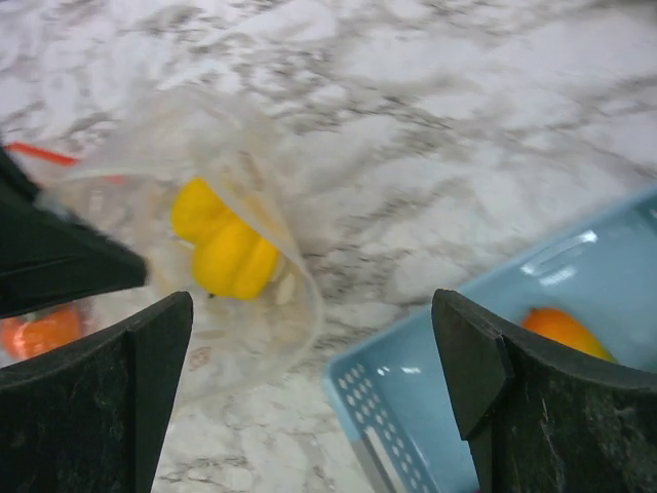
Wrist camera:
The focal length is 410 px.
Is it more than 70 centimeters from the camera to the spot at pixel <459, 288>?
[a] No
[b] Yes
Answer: a
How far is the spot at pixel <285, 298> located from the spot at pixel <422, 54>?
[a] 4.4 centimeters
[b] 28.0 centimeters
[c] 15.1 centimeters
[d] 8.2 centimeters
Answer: b
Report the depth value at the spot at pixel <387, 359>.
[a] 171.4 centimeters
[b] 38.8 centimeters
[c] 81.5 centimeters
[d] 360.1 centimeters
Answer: b
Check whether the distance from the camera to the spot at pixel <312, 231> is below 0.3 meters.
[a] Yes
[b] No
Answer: b
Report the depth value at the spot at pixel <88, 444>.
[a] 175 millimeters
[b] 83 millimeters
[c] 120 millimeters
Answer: b
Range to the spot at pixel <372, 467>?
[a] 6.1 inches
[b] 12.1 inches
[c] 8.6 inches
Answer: b
